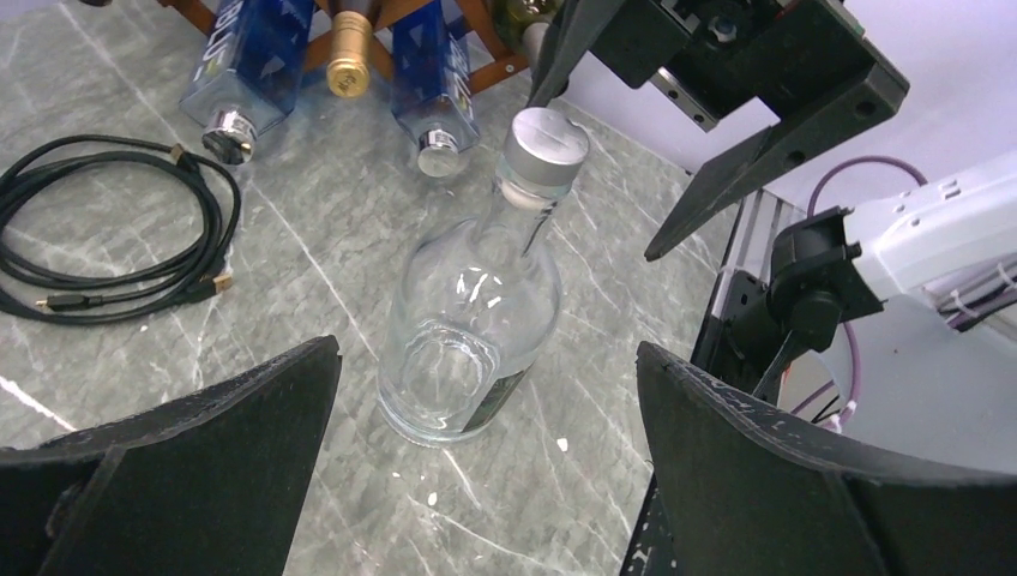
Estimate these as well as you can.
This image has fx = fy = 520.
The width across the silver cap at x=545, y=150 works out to 30 mm.
